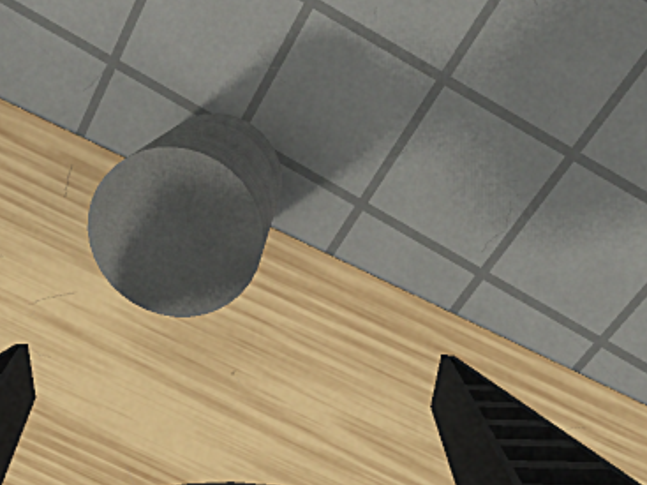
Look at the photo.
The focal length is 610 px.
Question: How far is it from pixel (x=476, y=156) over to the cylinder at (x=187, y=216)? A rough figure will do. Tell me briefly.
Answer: Pixel (x=476, y=156) and the cylinder at (x=187, y=216) sit about 11 cm from each other.

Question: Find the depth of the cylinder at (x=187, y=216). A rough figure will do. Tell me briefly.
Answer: From the lens, the cylinder at (x=187, y=216) is about 16 cm away.

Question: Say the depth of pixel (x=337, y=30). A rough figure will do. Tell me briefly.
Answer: Pixel (x=337, y=30) has a depth from the camera of 21 cm.

